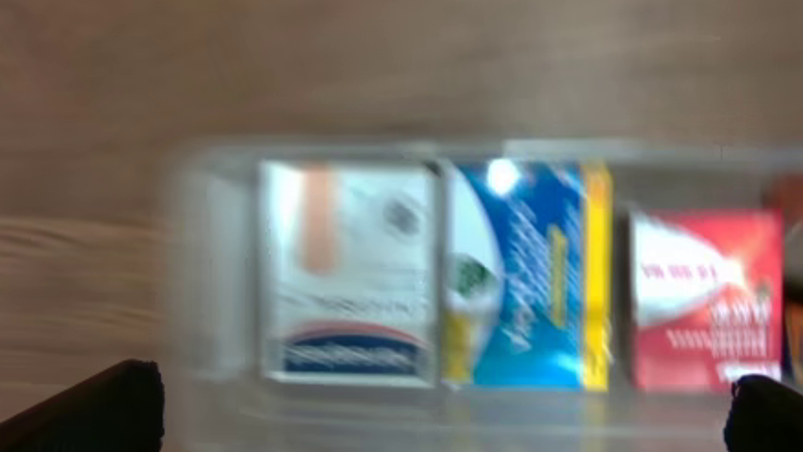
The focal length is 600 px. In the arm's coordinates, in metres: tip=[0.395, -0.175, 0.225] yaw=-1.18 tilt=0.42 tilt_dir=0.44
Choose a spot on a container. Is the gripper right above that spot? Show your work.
Container: pixel (620, 436)
Going straight down, the gripper lands at: (448, 241)
Gap right in the image ≈ 0.097 m
Gap up in the image ≈ -0.113 m
Image right, in the arm's axes = (cos(yaw), sin(yaw)) = (cos(-1.18), sin(-1.18)) = (0.381, -0.925)
Image up, in the arm's axes = (-sin(yaw), cos(yaw)) = (0.925, 0.381)
Move = gap right × image right + gap up × image up = 0.097 × (0.381, -0.925) + (-0.113) × (0.925, 0.381) = (-0.068, -0.133) m
Goal = tip + move = (0.395, -0.175) + (-0.068, -0.133) = (0.327, -0.308) m
Length of the move = √((-0.068)² + (-0.133)²) = 0.149 m
Lined up (within 0.02 m)? 0.149 ≥ 0.02, so no
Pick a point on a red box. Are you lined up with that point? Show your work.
Red box: pixel (706, 253)
Going straight down, the gripper lands at: (448, 241)
Gap right in the image ≈ 0.125 m
Gap up in the image ≈ -0.004 m
Image right, in the arm's axes = (cos(yaw), sin(yaw)) = (cos(-1.18), sin(-1.18)) = (0.381, -0.925)
Image up, in the arm's axes = (-sin(yaw), cos(yaw)) = (0.925, 0.381)
Move = gap right × image right + gap up × image up = 0.125 × (0.381, -0.925) + (-0.004) × (0.925, 0.381) = (0.044, -0.117) m
Goal = tip + move = (0.395, -0.175) + (0.044, -0.117) = (0.439, -0.292) m
Length of the move = √(0.044² + (-0.117)²) = 0.125 m
Lined up (within 0.02 m)? 0.125 ≥ 0.02, so no
